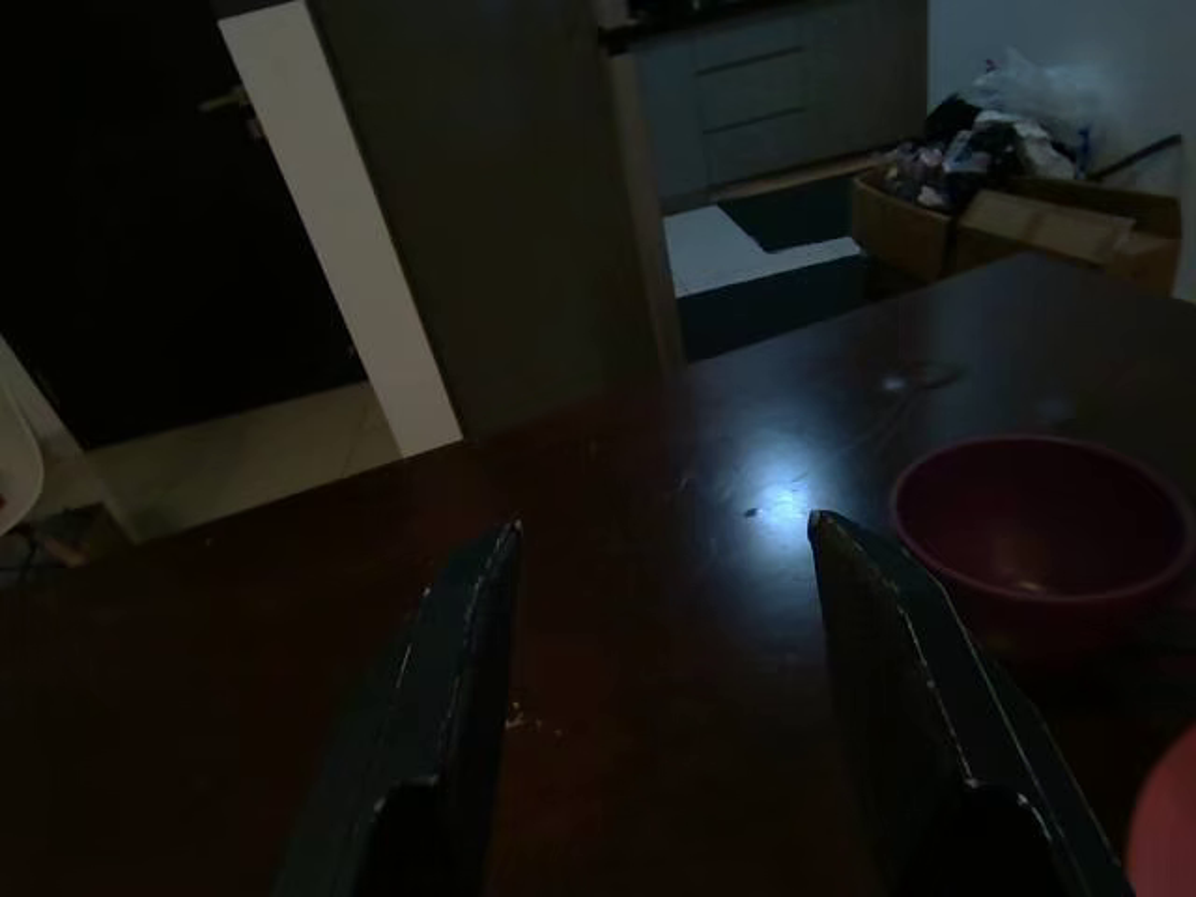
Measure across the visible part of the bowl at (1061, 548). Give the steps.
Real size ≈ 9.3 cm
Opposite edges: (957, 444), (1134, 621)
Size in pixels = √((1134 - 957)² + (621 - 444)²) = 250 px
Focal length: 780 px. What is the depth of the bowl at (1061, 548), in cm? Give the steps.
Depth = focal length × real size / size in pixels = 780 × 9.3 / 250 = 29.0 cm
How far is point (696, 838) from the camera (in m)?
0.254
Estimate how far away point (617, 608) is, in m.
0.355
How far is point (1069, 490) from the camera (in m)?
0.293
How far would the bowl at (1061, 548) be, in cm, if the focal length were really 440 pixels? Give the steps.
Depth = focal length × real size / size in pixels = 440 × 9.3 / 250 = 16.4 cm
